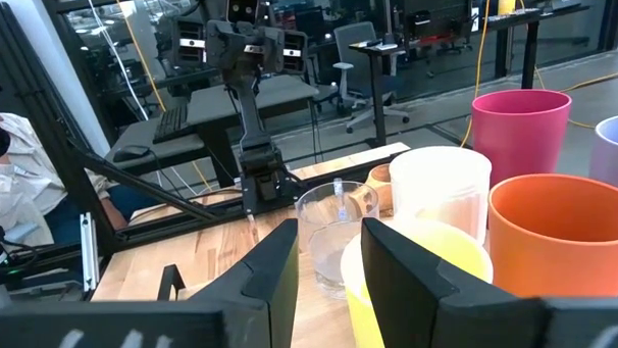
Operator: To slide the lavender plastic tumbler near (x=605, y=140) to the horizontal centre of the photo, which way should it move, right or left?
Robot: left
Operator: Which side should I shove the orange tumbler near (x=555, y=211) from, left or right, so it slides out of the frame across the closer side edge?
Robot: left
